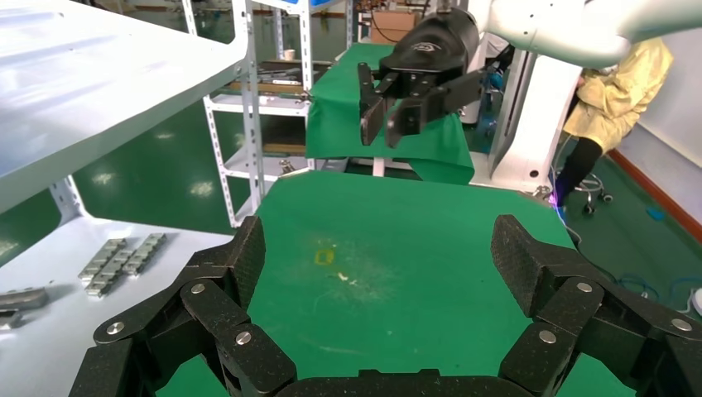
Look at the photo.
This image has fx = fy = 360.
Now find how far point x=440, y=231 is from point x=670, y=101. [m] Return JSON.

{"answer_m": 2.734}

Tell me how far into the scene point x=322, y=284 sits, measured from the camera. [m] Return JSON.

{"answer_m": 0.523}

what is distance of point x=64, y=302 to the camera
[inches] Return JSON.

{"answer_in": 22.8}

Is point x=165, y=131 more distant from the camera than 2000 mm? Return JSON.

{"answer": true}

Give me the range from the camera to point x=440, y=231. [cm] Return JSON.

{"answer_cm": 64.5}

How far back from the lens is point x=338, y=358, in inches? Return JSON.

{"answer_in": 16.8}

